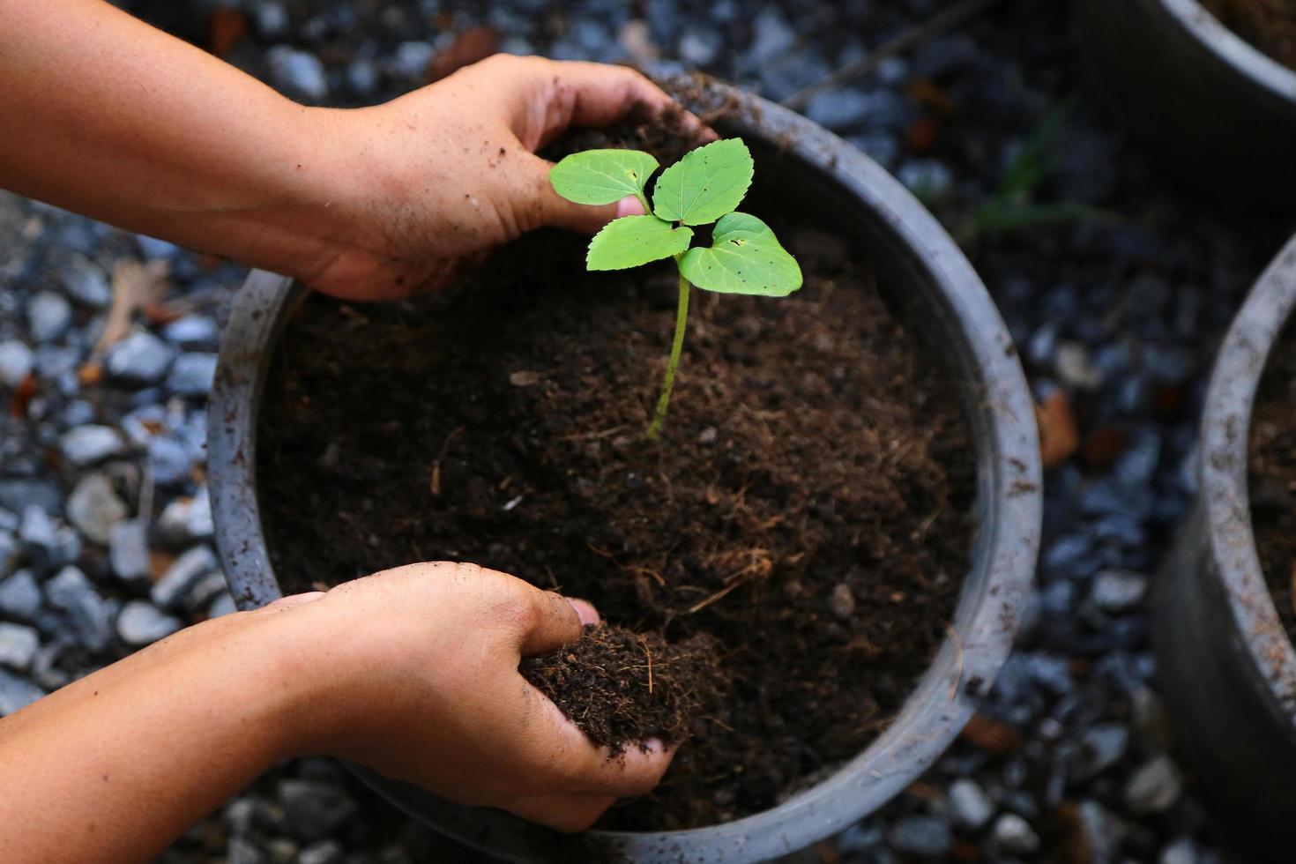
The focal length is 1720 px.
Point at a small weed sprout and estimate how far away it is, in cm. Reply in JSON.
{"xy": [674, 229], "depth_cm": 62.2}
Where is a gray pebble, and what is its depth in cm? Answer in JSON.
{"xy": [82, 607], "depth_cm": 86.1}
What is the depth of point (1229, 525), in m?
0.733
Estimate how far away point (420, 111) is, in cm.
68.3
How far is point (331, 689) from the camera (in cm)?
58.7
